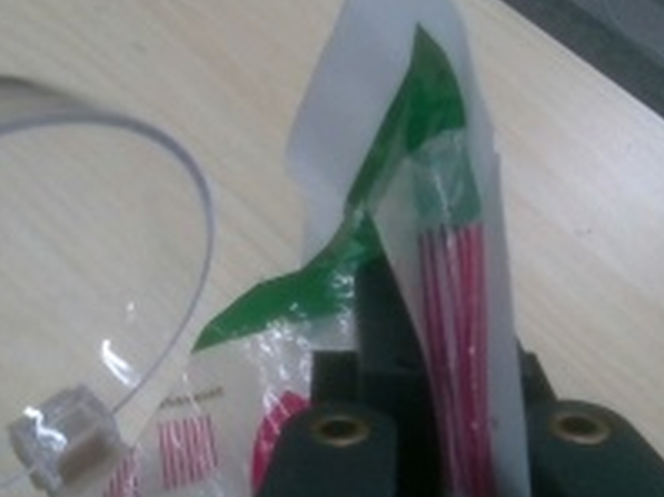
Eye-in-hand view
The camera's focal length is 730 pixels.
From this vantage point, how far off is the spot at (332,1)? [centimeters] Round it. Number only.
41
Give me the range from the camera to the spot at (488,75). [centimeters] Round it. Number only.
40
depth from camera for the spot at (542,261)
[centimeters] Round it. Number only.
34
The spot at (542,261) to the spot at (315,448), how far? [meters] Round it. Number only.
0.29
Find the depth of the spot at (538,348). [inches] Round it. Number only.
12
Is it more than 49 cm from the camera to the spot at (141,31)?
No
